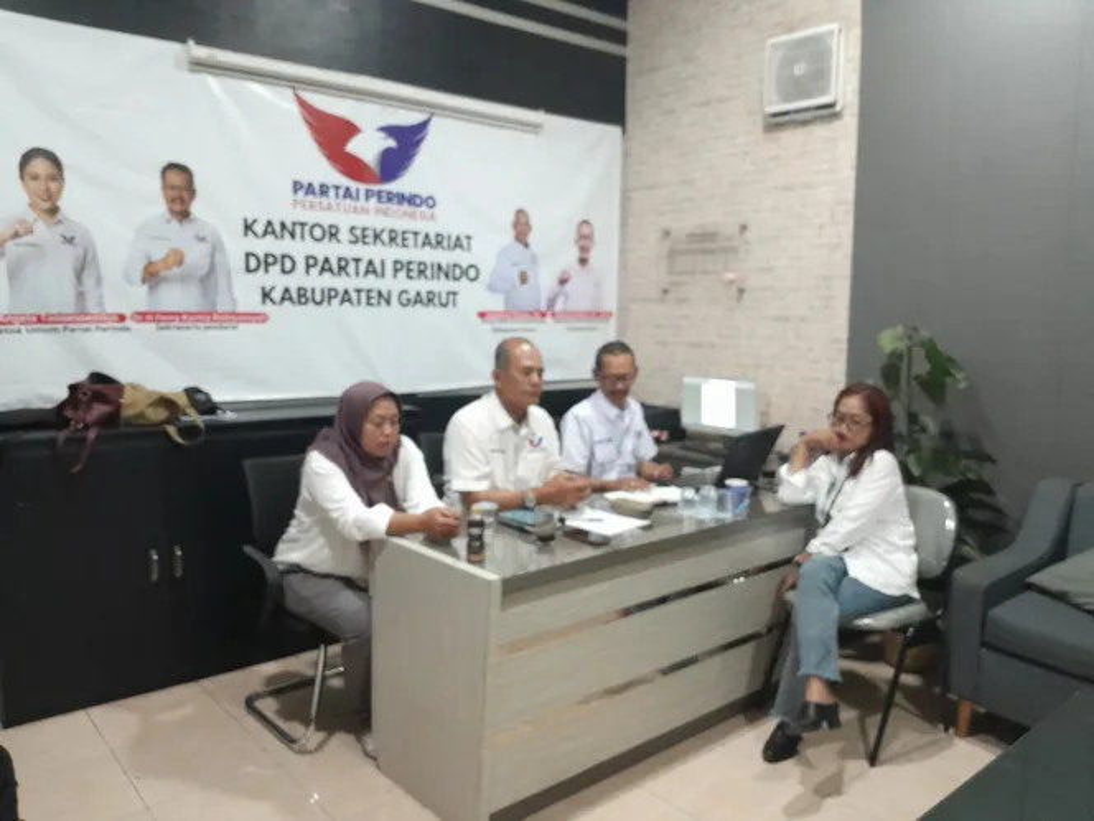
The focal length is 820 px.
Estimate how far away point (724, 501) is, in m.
2.838
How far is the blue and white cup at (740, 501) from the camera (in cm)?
286.8
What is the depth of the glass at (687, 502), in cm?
287.8
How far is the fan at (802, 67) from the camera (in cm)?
414.3
